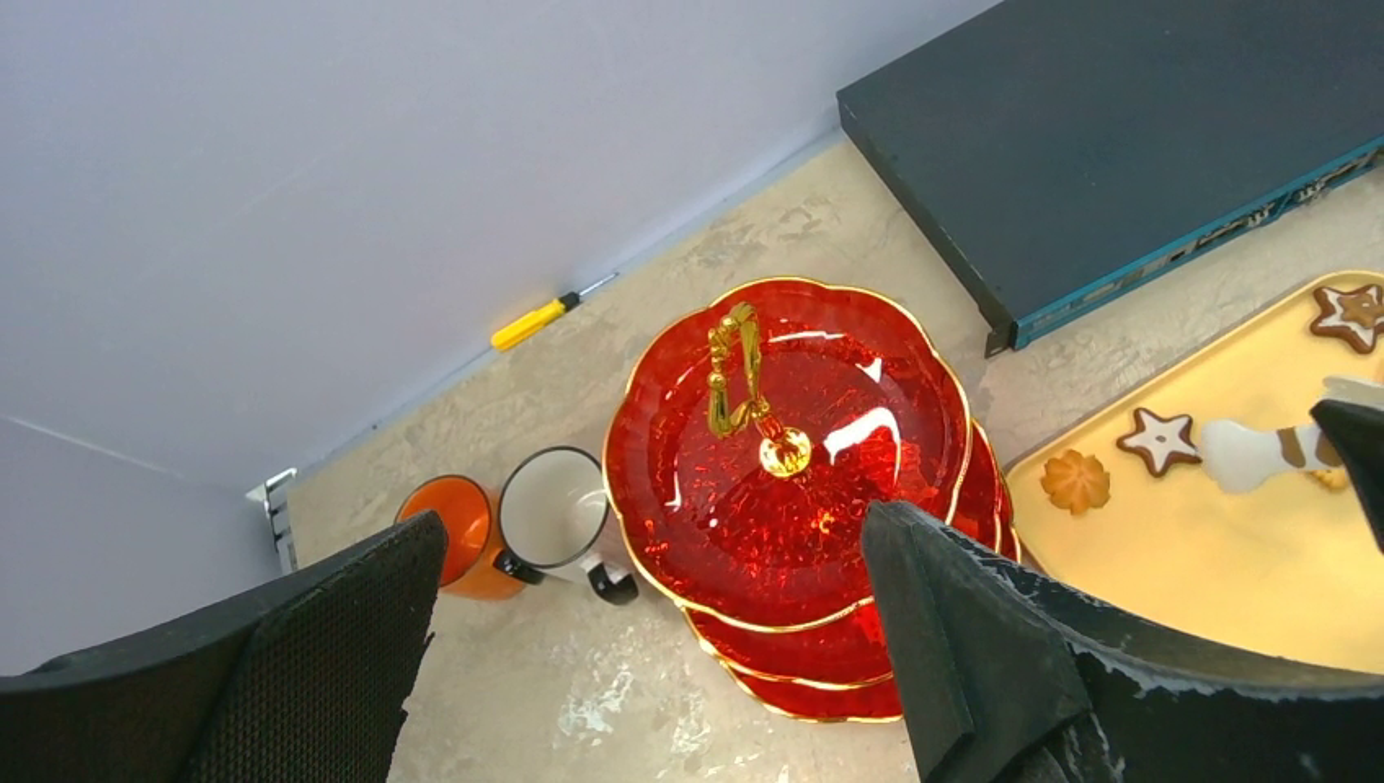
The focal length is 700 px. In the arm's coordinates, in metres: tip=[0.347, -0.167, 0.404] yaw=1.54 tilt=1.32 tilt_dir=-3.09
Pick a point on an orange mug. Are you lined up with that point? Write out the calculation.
Orange mug: at (487, 579)
Spot straight below the gripper: (793, 628)
Error right in the image ≈ -0.260 m
Error up in the image ≈ 0.075 m
Image right, in the arm's axes = (cos(yaw), sin(yaw)) = (cos(1.54), sin(1.54)) = (0.031, 1.000)
Image up, in the arm's axes = (-sin(yaw), cos(yaw)) = (-1.000, 0.031)
Move = error right × image right + error up × image up = -0.260 × (0.031, 1.000) + 0.075 × (-1.000, 0.031) = (-0.083, -0.258) m
Goal = tip + move = (0.347, -0.167) + (-0.083, -0.258) = (0.264, -0.425) m
Length of the move = √((-0.083)² + (-0.258)²) = 0.271 m
Lined up (within 0.02 m)? 0.271 ≥ 0.02, so no
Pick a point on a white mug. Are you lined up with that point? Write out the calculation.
White mug: at (560, 529)
Spot straight below the gripper: (793, 628)
Error right in the image ≈ -0.203 m
Error up in the image ≈ 0.110 m
Image right, in the arm's axes = (cos(yaw), sin(yaw)) = (cos(1.54), sin(1.54)) = (0.031, 1.000)
Image up, in the arm's axes = (-sin(yaw), cos(yaw)) = (-1.000, 0.031)
Move = error right × image right + error up × image up = -0.203 × (0.031, 1.000) + 0.110 × (-1.000, 0.031) = (-0.116, -0.200) m
Goal = tip + move = (0.347, -0.167) + (-0.116, -0.200) = (0.231, -0.367) m
Length of the move = √((-0.116)² + (-0.200)²) = 0.231 m
Lined up (within 0.02 m)? 0.231 ≥ 0.02, so no
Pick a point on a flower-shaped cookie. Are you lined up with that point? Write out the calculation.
Flower-shaped cookie: at (1074, 480)
Spot straight below the gripper: (793, 628)
Error right in the image ≈ 0.161 m
Error up in the image ≈ 0.124 m
Image right, in the arm's axes = (cos(yaw), sin(yaw)) = (cos(1.54), sin(1.54)) = (0.031, 1.000)
Image up, in the arm's axes = (-sin(yaw), cos(yaw)) = (-1.000, 0.031)
Move = error right × image right + error up × image up = 0.161 × (0.031, 1.000) + 0.124 × (-1.000, 0.031) = (-0.119, 0.165) m
Goal = tip + move = (0.347, -0.167) + (-0.119, 0.165) = (0.228, -0.002) m
Length of the move = √((-0.119)² + 0.165²) = 0.203 m
Lined up (within 0.02 m)? 0.203 ≥ 0.02, so no
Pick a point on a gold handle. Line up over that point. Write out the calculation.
Gold handle: at (785, 447)
Spot straight below the gripper: (793, 628)
Error right in the image ≈ 0.001 m
Error up in the image ≈ 0.079 m
Image right, in the arm's axes = (cos(yaw), sin(yaw)) = (cos(1.54), sin(1.54)) = (0.031, 1.000)
Image up, in the arm's axes = (-sin(yaw), cos(yaw)) = (-1.000, 0.031)
Move = error right × image right + error up × image up = 0.001 × (0.031, 1.000) + 0.079 × (-1.000, 0.031) = (-0.079, 0.003) m
Goal = tip + move = (0.347, -0.167) + (-0.079, 0.003) = (0.268, -0.164) m
Length of the move = √((-0.079)² + 0.003²) = 0.079 m
Lined up before the move (within 0.02 m)? 0.079 ≥ 0.02, so no
